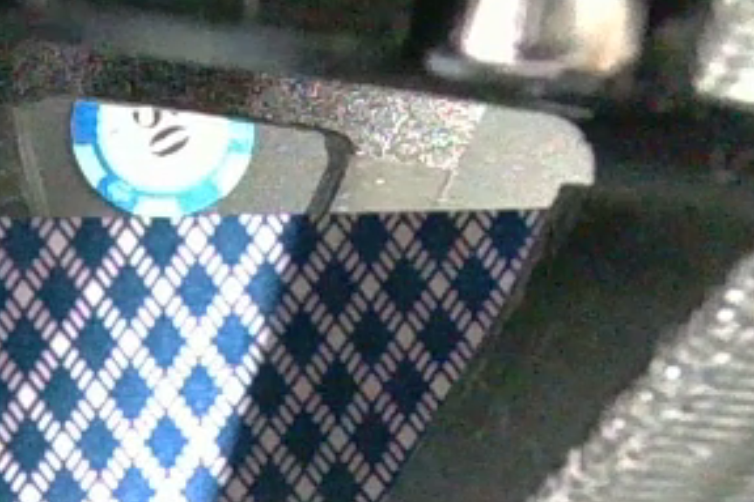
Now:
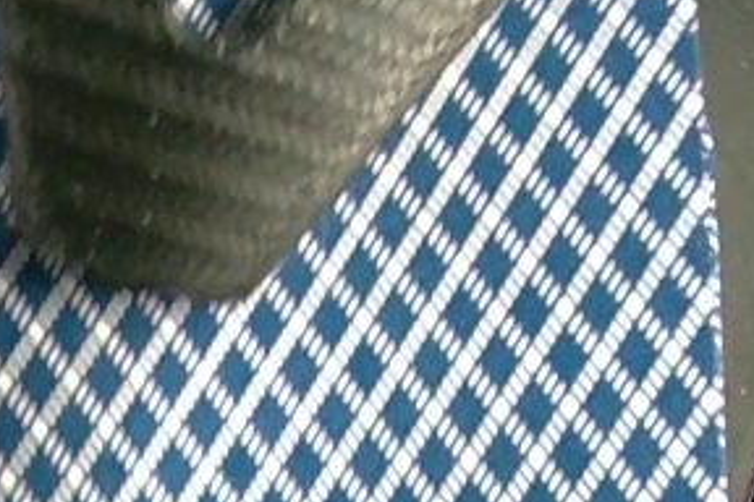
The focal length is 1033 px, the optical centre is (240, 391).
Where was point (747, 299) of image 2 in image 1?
hidden
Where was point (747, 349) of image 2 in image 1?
hidden
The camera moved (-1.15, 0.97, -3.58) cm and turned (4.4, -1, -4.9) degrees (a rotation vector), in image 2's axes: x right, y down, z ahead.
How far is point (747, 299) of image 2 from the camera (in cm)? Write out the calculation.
In image 1: hidden, so can't triangulate
Estimated depth ≈ 26.2 cm
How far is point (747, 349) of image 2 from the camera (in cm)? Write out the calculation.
In image 1: hidden, so can't triangulate
Estimated depth ≈ 26.1 cm
